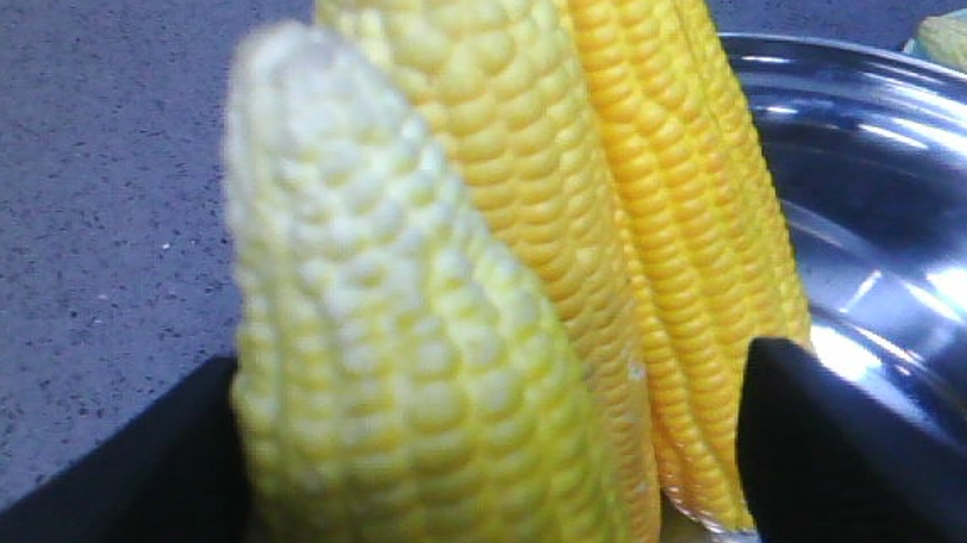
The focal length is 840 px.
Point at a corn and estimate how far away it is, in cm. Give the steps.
Position in the image: (433, 465)
Opposite edges: (232, 394), (550, 304)
Apparent size = √((550 - 232)² + (394 - 304)²) = 330 px
Real size ≈ 3.6 cm
Distance from the camera = focal length · real size / apparent size = 840 · 3.6 / 330 = 9.2 cm
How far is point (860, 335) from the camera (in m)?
0.26
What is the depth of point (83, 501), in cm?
7.9
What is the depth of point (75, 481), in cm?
8.3
